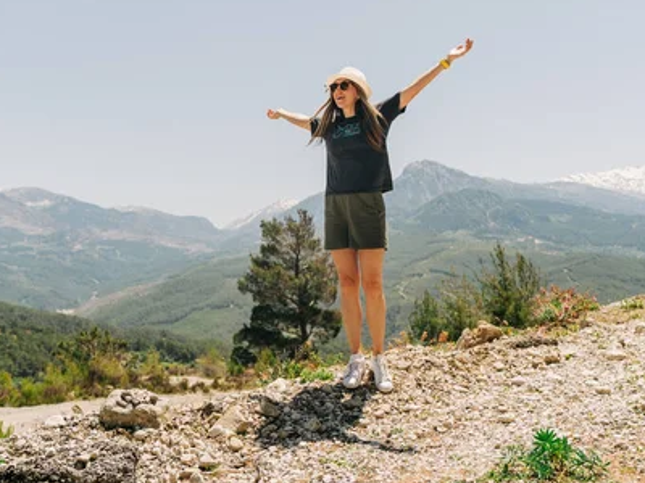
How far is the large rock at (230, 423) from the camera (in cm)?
427.7
